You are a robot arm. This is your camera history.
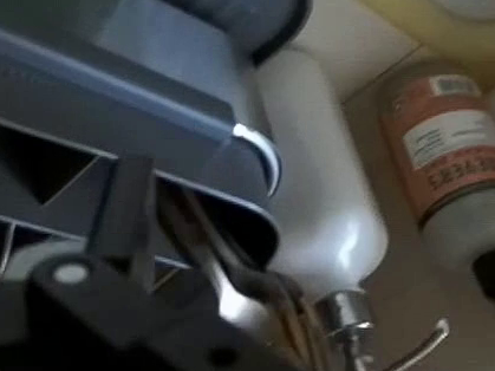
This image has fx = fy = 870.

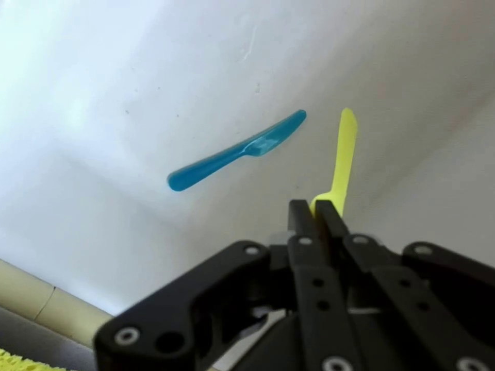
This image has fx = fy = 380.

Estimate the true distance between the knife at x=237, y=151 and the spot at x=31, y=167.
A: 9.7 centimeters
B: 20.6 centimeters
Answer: B: 20.6 centimeters
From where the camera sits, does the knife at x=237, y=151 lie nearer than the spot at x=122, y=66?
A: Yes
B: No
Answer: B: No
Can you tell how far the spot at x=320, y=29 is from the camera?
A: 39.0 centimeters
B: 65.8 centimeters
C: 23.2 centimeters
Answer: A: 39.0 centimeters
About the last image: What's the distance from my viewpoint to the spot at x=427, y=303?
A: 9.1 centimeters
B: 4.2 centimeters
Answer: A: 9.1 centimeters
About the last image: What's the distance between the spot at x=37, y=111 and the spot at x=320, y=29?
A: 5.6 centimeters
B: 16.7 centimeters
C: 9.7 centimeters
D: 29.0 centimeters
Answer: D: 29.0 centimeters
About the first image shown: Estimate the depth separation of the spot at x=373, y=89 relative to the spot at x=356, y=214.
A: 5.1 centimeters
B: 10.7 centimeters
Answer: B: 10.7 centimeters
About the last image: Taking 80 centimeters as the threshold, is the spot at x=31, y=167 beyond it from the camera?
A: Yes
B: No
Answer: B: No
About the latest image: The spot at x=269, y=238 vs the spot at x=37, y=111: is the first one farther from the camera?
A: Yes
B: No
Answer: A: Yes
